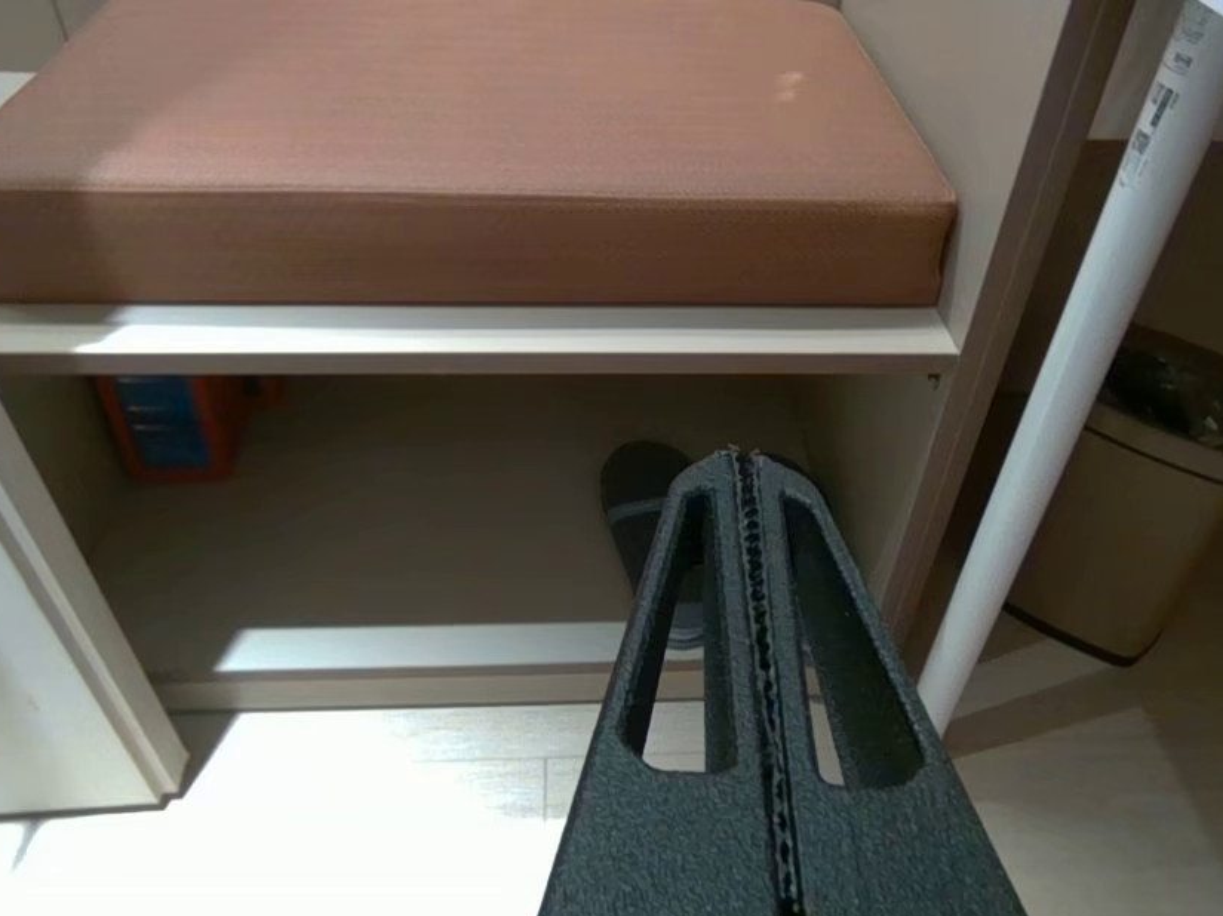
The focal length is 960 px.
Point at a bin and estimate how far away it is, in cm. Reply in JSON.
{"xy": [1186, 420], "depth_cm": 83.6}
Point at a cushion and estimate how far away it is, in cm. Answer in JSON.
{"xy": [258, 150], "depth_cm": 64.8}
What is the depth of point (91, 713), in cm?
75.2
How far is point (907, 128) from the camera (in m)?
0.72
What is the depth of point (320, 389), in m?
1.16
